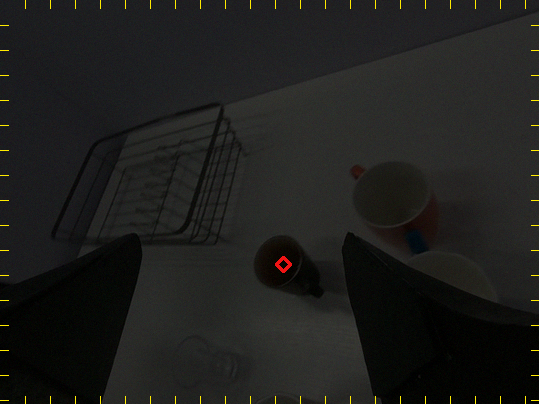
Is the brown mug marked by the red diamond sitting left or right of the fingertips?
Pretty sure it's right.

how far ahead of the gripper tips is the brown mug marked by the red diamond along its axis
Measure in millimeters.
Close to 167 mm.

